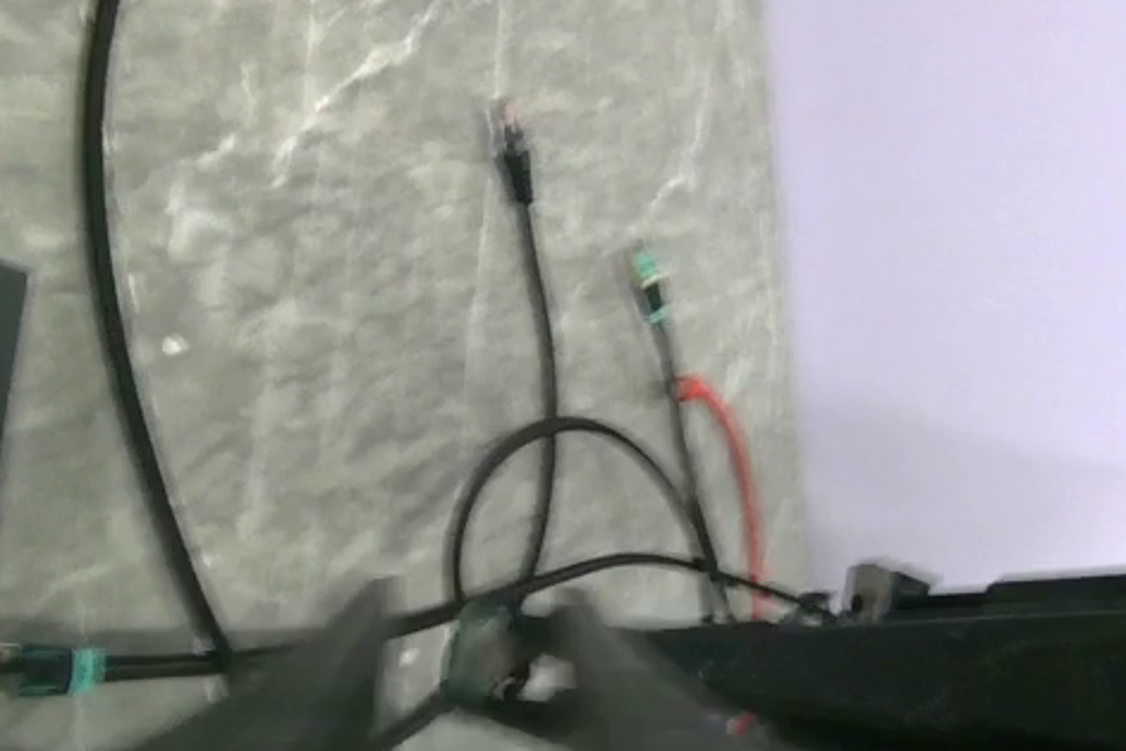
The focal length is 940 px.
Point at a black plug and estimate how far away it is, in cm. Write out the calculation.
Location: (508, 139)
Opposite edges: (504, 100), (518, 202)
Apparent span = sqrt((518 - 504)**2 + (202 - 100)**2) = 103 px
Real span ~ 4.5 cm
Depth = focal length * real span / apparent span = 940 * 4.5 / 103 = 41.1 cm
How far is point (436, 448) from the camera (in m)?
0.36
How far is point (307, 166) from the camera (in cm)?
30.5
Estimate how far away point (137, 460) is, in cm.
25.0
